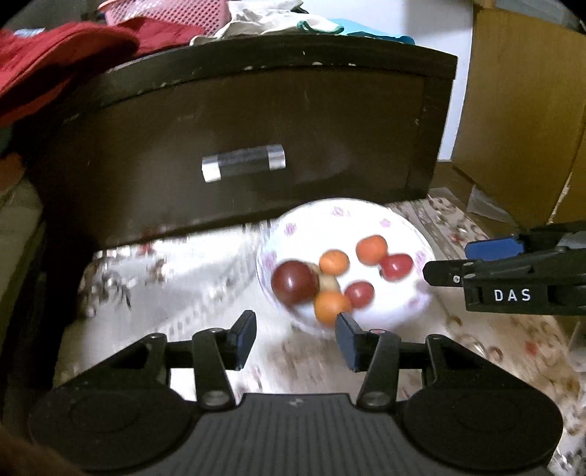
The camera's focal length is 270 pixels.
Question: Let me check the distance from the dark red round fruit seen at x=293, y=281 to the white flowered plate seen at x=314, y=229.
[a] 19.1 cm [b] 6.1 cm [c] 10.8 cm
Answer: c

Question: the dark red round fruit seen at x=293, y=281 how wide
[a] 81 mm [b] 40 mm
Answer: b

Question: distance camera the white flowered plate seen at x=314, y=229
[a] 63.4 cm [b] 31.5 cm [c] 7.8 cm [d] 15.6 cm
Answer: b

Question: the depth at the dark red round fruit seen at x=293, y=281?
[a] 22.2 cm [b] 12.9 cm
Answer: a

